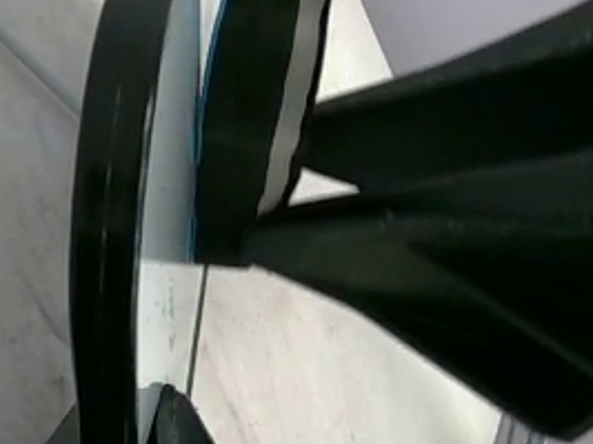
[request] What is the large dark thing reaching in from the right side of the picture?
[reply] It looks like part of the black gripper.
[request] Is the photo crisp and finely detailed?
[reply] No, it looks rather soft and low in detail, with the dark areas nearly solid black.
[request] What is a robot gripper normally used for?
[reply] It is used for grasping, holding and moving objects.
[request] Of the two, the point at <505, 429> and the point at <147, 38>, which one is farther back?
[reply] The point at <505, 429>.
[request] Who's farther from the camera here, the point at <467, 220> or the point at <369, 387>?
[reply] The point at <369, 387>.
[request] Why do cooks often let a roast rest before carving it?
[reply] Resting helps the meat hold on to its juices when it is cut.
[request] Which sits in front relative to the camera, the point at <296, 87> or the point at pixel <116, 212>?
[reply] The point at pixel <116, 212>.
